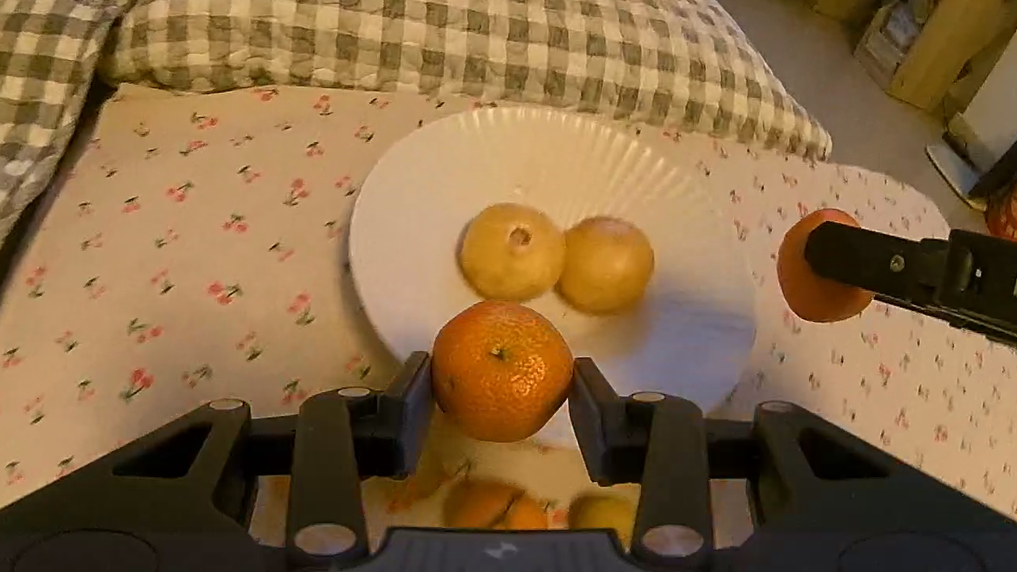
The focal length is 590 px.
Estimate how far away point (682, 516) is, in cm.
6.5
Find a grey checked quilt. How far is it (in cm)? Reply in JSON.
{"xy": [261, 0], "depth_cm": 34.7}
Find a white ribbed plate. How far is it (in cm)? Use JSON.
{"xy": [686, 339], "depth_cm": 28.5}
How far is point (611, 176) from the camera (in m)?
0.35
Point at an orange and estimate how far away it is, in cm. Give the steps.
Position in the image: (498, 361)
Opposite edges: (450, 418), (548, 321)
Apparent size = √((548 - 450)² + (418 - 321)²) = 138 px
Real size ≈ 3.3 cm
Depth = focal length · real size / apparent size = 590 · 3.3 / 138 = 14.1 cm
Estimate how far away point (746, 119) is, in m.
0.46
